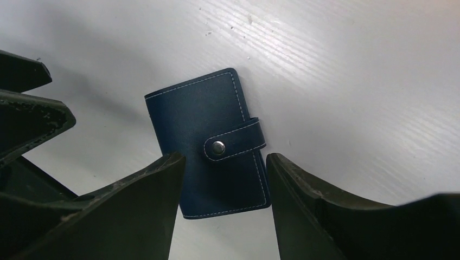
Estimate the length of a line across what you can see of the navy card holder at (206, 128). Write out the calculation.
Real size ≈ 10.5 cm
Opposite edges: (192, 79), (234, 212)
Apparent size = √((234 − 192)² + (212 − 79)²) = 139 px
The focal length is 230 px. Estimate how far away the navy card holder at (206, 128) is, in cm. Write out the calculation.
Depth = focal length × real size ÷ apparent size = 230 × 10.5 ÷ 139 = 17.4 cm
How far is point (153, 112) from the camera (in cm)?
18.1
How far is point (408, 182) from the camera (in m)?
0.168
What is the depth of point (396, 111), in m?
0.162
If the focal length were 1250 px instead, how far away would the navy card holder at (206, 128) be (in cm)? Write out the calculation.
Depth = focal length × real size ÷ apparent size = 1250 × 10.5 ÷ 139 = 94.4 cm
